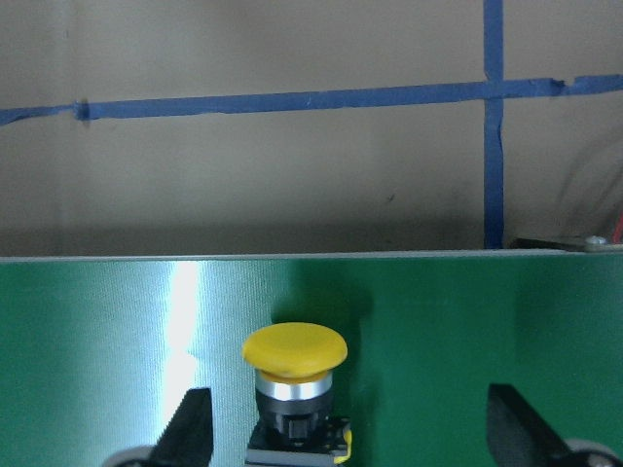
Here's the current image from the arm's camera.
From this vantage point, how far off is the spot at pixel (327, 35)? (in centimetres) About 25.3 centimetres.
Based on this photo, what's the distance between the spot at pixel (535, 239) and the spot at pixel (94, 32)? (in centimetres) About 27.7 centimetres.
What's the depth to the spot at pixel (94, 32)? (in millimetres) About 267 millimetres.
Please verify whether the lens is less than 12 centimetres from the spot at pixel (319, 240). No.
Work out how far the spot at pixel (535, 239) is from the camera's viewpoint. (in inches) About 9.5 inches.
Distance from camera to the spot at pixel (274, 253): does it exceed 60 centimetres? No.
